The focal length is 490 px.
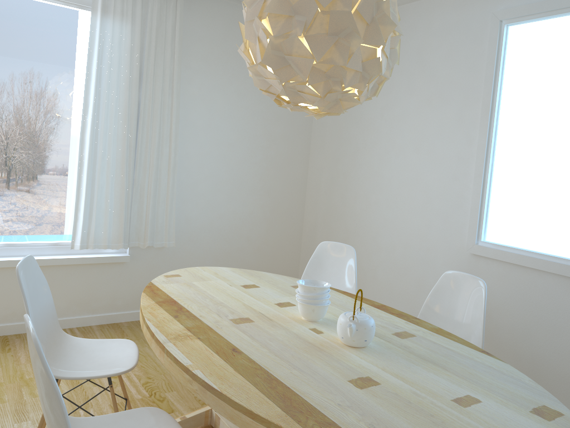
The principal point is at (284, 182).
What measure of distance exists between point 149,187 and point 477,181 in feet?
7.92

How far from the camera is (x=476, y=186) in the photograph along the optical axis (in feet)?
10.6

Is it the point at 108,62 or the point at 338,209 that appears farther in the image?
the point at 338,209

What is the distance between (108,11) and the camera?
3.63 meters

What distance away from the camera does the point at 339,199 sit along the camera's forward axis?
443 cm

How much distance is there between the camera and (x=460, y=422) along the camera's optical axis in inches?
53.9

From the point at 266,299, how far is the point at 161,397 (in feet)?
3.25

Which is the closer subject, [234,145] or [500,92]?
[500,92]

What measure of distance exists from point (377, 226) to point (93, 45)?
2.58 metres

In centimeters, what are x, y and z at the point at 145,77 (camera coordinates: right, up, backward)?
(-108, 81, -378)

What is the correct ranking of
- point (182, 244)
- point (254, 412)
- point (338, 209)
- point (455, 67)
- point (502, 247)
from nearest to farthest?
point (254, 412) < point (502, 247) < point (455, 67) < point (182, 244) < point (338, 209)

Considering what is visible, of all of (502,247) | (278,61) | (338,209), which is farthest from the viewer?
(338,209)

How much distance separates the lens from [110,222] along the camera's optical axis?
3.69 meters

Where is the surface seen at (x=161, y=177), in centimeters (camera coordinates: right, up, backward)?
(-98, 4, -393)

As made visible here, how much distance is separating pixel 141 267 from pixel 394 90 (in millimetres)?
2485

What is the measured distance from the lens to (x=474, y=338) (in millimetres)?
2416

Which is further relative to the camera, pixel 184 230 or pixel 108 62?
pixel 184 230

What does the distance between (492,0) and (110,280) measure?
342 centimetres

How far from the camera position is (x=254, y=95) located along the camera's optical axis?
4418 mm

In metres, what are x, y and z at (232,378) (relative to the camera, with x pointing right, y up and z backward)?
(-0.16, -0.60, -1.51)

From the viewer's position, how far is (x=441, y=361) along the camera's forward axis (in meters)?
1.80

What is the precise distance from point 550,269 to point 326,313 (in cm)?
145

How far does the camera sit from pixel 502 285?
10.2 feet
